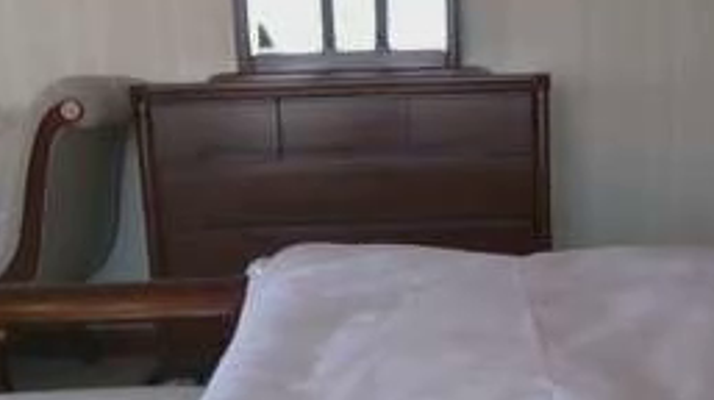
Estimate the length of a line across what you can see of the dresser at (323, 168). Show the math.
True size ≈ 109.9 cm
Edge pixels: (143, 183), (545, 150)
Size in the image = sqrt((545 - 143)^2 + (183 - 150)^2) = 403 px
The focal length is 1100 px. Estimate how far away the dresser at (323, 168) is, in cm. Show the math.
Depth = focal length * true size / size in the image = 1100 * 109.9 / 403 = 300.0 cm
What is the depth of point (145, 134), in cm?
293.9
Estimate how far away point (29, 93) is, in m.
3.353
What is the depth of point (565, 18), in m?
3.424
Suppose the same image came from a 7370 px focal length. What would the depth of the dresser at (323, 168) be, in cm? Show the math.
Depth = focal length * true size / size in the image = 7370 * 109.9 / 403 = 2009.8 cm
